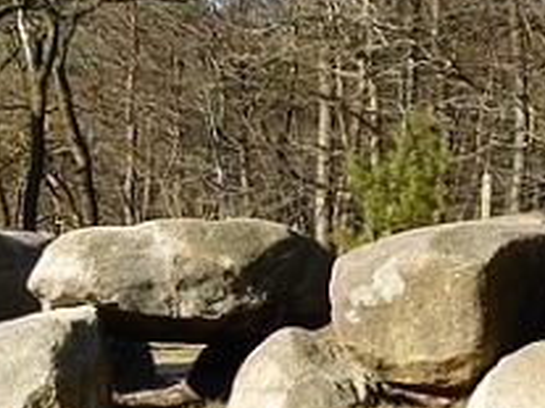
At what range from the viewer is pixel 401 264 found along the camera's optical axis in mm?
11902

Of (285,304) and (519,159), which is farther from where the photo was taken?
(519,159)

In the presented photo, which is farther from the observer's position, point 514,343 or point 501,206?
point 501,206

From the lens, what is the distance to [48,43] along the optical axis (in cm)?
2594

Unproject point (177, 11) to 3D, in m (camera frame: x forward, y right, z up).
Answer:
(30.24, -1.71, 3.46)

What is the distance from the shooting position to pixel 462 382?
468 inches

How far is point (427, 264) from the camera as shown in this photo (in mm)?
11760

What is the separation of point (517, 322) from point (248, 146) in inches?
815

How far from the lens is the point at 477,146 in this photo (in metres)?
28.0

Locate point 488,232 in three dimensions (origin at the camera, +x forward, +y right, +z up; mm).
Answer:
(11942, 1525, -205)

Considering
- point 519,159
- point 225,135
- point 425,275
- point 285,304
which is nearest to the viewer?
point 425,275

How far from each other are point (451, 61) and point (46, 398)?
14.0 meters

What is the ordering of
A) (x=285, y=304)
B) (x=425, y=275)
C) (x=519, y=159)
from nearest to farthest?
(x=425, y=275)
(x=285, y=304)
(x=519, y=159)

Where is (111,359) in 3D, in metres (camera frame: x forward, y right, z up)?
(14.86, -1.43, -1.38)

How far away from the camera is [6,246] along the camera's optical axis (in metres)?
15.8

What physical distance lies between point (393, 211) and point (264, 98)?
13.4 meters

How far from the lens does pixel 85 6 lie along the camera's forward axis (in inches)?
1025

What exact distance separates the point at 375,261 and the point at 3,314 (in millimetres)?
4629

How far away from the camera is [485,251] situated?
11.7m

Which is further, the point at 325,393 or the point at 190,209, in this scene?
the point at 190,209

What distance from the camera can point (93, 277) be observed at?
13.9 meters

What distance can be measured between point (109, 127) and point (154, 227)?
62.9 ft

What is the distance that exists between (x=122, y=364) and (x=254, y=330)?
1681 millimetres
